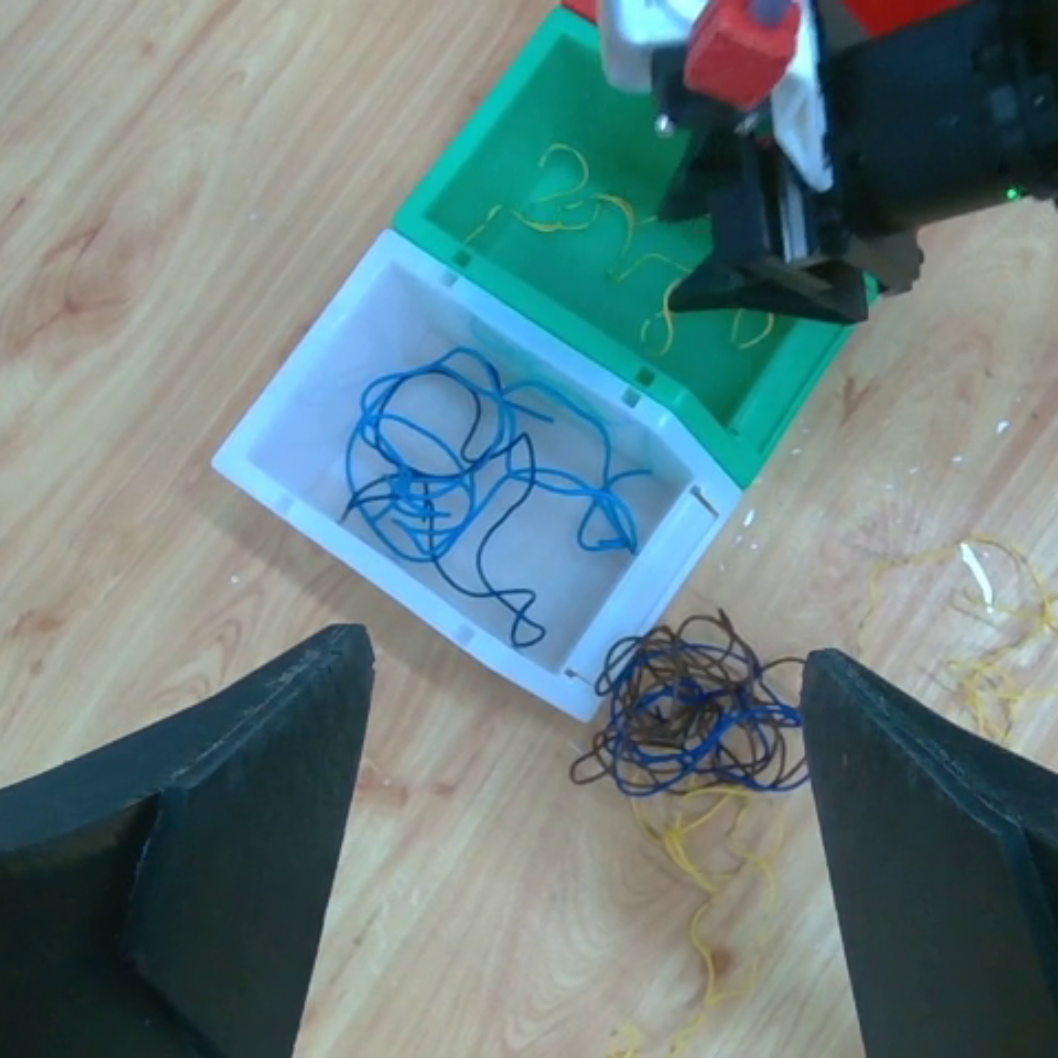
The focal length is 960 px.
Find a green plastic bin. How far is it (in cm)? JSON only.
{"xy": [587, 287], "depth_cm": 45.9}
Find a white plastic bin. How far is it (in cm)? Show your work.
Pixel: (404, 309)
Edge pixels: (300, 345), (668, 603)
Size in pixels = √((668 - 300)² + (603 - 345)²) = 449 px
Real size ≈ 18.4 cm
Depth = focal length × real size / size in pixels = 960 × 18.4 / 449 = 39.3 cm
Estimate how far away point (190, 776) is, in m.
0.09
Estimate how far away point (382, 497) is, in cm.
41.8
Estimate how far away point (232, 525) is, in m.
0.45
